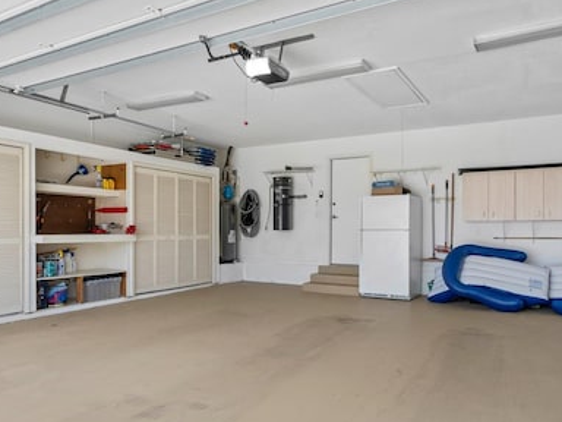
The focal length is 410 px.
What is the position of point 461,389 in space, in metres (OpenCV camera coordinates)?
(1.29, 1.26, 2.76)

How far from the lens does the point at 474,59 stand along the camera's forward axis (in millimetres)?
4144

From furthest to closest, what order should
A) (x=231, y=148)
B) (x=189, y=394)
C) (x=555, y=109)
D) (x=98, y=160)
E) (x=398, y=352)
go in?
(x=231, y=148), (x=98, y=160), (x=555, y=109), (x=398, y=352), (x=189, y=394)

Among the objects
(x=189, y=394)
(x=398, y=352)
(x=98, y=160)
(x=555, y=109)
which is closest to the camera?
(x=189, y=394)

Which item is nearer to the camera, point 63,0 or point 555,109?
point 63,0

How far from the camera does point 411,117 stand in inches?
255

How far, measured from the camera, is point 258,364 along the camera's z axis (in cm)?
343

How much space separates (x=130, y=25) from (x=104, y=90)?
2.18 m

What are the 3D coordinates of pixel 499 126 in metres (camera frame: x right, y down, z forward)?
(3.57, -1.36, 6.53)

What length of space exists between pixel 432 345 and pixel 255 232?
5.55m

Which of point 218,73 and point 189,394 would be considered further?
point 218,73

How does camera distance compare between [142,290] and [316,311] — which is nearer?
[316,311]

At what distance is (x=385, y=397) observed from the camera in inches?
104

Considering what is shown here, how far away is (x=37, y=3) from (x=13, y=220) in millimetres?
3041

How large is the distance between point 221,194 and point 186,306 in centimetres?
346

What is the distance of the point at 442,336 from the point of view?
13.7 ft

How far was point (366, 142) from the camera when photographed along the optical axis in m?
7.76

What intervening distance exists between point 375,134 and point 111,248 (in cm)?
499

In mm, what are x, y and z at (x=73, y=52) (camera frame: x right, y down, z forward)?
(-1915, -1472, 4194)

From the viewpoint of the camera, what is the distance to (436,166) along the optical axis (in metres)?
7.01

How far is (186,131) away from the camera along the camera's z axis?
7674mm

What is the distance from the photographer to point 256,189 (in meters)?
8.99

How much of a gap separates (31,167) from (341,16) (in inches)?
174
